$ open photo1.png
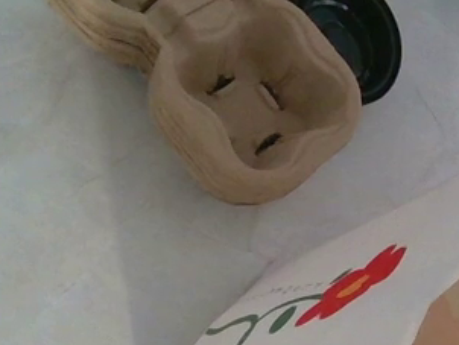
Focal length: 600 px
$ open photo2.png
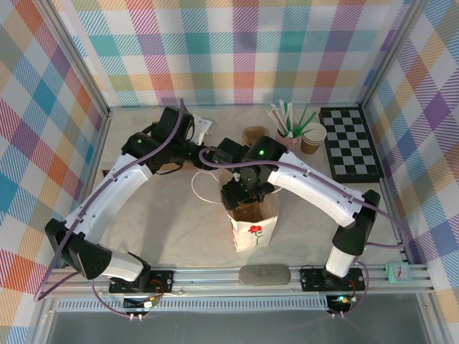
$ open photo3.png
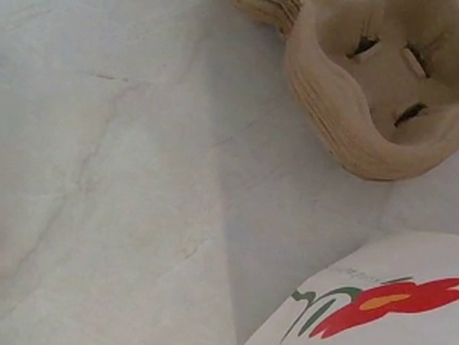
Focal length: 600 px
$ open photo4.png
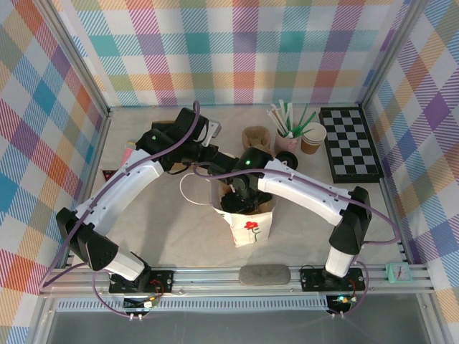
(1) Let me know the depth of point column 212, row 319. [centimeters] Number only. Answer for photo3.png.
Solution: 33.2
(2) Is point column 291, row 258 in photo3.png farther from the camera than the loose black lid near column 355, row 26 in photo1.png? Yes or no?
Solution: No
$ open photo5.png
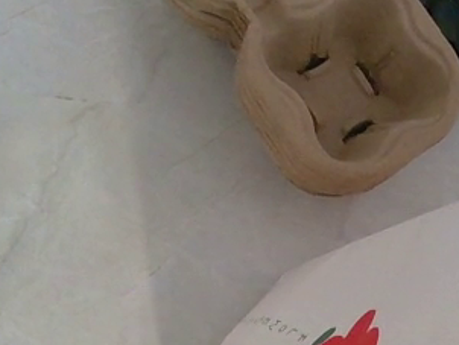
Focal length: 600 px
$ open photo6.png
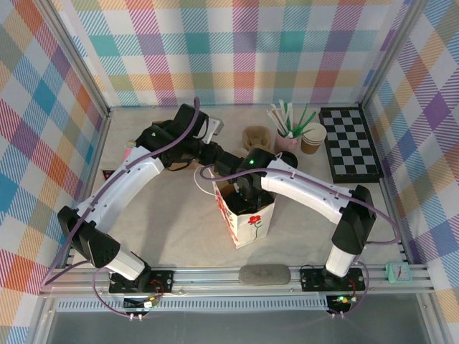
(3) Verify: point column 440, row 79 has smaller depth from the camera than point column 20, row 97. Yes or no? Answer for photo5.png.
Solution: Yes
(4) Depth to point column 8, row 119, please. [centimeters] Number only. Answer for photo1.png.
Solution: 37.7
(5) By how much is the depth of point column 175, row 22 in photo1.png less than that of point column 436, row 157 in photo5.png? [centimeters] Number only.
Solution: 5.4
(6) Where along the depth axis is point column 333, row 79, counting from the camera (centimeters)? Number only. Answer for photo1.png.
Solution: 35.2
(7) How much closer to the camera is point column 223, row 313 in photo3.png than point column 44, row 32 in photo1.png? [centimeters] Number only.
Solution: 6.9
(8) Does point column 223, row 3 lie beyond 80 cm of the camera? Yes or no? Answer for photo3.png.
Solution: No
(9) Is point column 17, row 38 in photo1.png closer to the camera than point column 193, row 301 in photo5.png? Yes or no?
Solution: No
